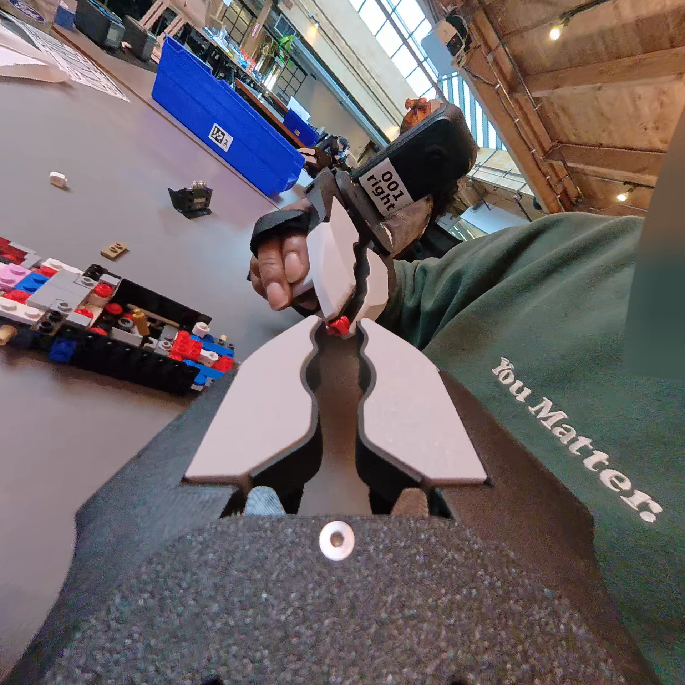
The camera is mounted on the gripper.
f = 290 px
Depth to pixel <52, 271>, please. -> Pixel <52, 271> sits about 0.5 feet away.
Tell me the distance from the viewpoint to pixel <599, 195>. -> It's roughly 15.8 feet from the lens.
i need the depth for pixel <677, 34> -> I'd estimate 8.2 feet.
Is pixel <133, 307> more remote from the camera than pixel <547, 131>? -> no
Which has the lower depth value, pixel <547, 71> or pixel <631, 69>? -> The nearer one is pixel <631, 69>.
